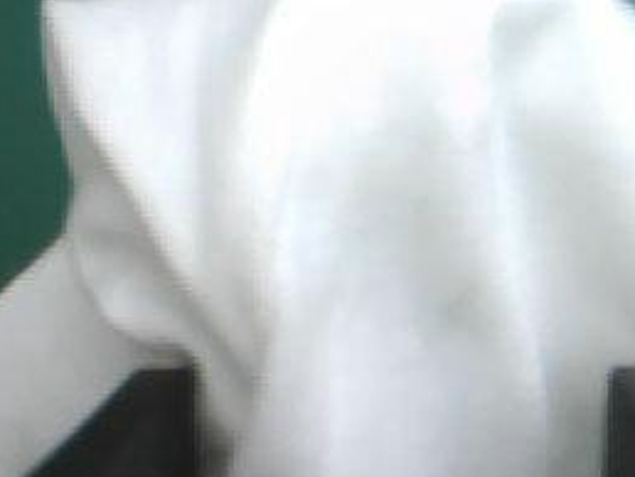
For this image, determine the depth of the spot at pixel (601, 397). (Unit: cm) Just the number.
12.8

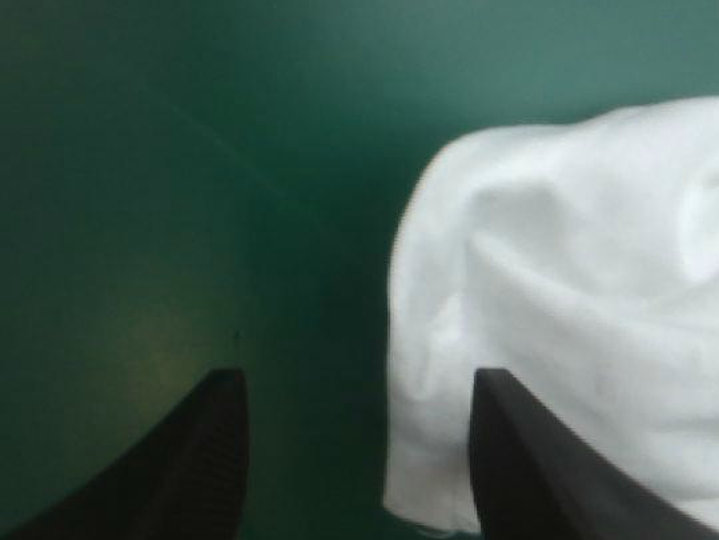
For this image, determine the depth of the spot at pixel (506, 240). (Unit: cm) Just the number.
14.1

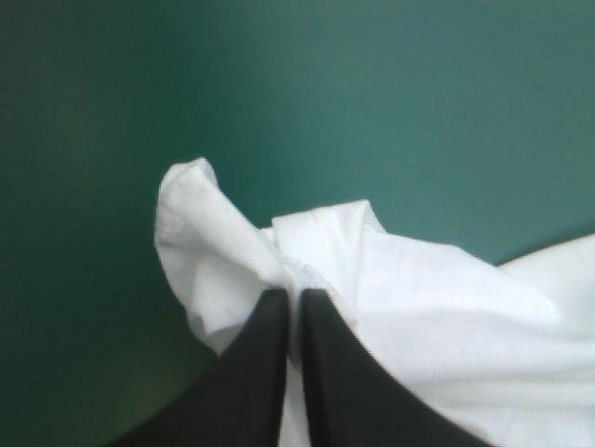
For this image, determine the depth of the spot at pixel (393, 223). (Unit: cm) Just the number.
17.9

